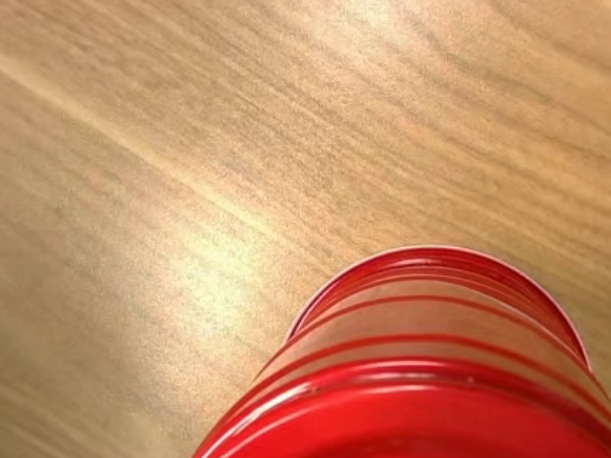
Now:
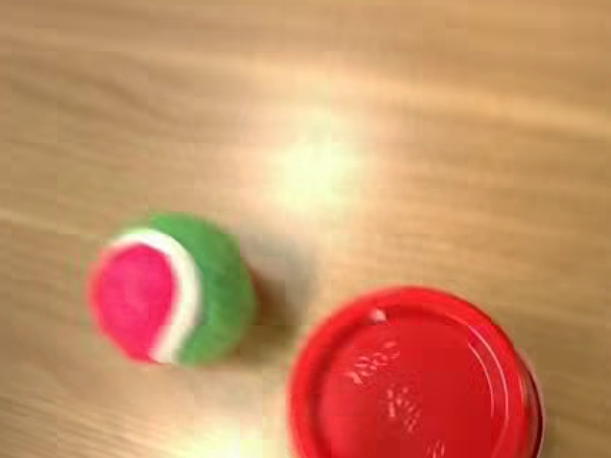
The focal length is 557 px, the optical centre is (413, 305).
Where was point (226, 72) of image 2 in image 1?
out of view
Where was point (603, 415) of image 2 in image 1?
out of view
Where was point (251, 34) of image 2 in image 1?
out of view
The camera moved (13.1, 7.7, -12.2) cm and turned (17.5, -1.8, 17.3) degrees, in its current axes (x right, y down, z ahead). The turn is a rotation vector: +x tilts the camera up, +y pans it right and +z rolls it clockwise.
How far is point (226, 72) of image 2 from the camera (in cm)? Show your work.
Same point in image 1: out of view, so can't triangulate
Depth by eye ~ 30.1 cm
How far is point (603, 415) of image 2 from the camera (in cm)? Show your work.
Same point in image 1: out of view, so can't triangulate
Depth by eye ~ 24.3 cm
